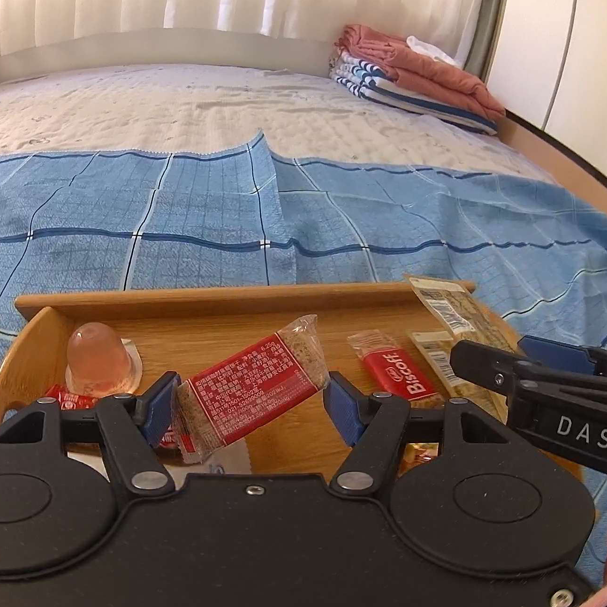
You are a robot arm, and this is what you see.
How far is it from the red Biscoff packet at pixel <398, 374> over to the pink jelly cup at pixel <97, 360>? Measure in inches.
Roughly 6.8in
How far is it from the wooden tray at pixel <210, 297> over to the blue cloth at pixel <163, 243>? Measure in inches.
Roughly 3.2in
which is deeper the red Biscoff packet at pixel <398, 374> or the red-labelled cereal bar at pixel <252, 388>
The red Biscoff packet
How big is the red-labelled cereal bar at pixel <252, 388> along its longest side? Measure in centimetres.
Roughly 7.2cm
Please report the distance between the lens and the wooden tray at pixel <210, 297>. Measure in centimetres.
Roughly 22.5cm
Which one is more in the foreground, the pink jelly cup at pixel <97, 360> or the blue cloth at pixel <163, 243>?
The pink jelly cup
